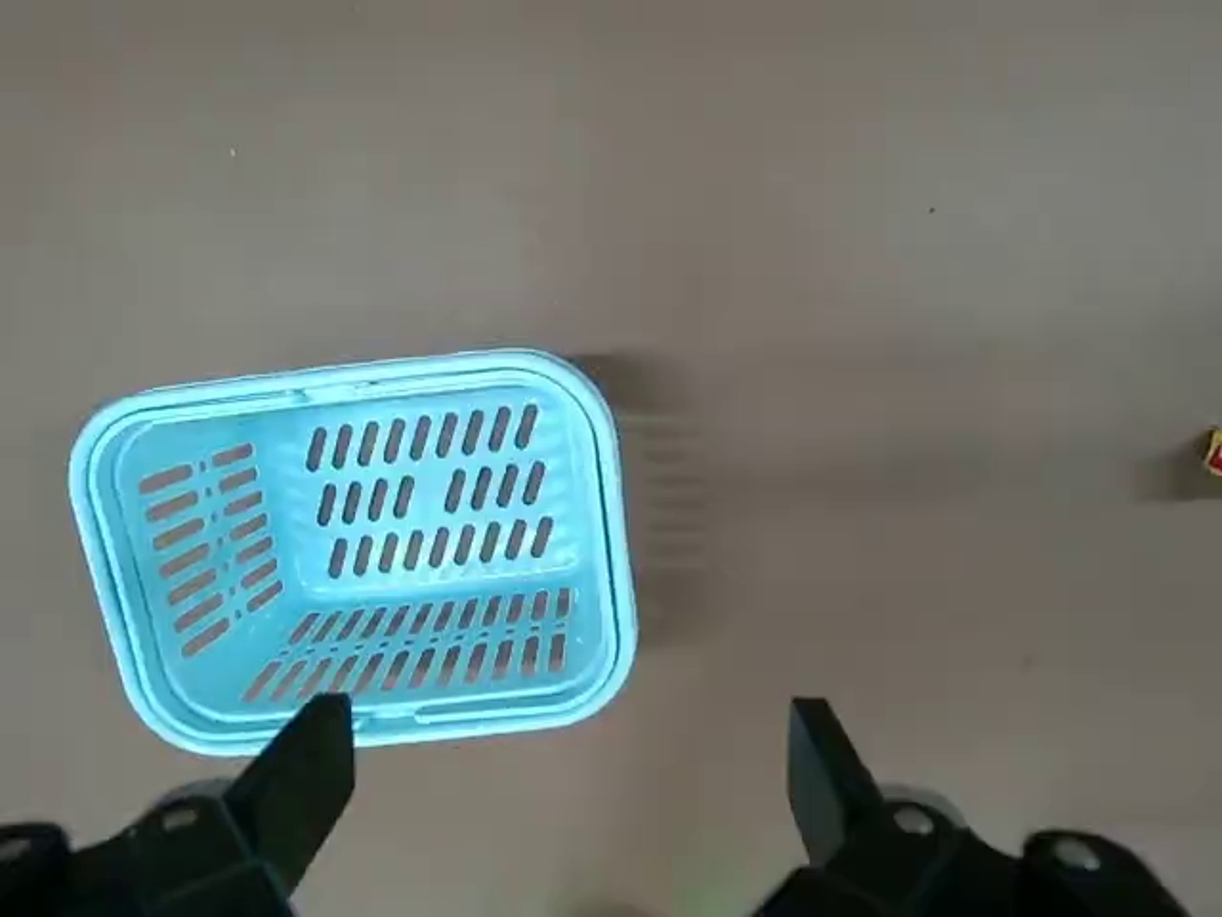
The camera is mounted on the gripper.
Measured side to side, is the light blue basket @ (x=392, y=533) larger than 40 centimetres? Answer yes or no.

No

